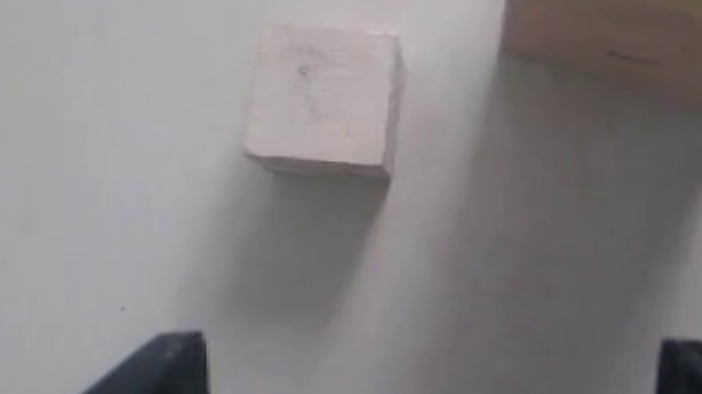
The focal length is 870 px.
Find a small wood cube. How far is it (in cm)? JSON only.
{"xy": [324, 105], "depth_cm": 24.7}
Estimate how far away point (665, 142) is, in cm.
27.9
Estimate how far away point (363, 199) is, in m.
0.281
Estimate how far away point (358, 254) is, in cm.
27.9
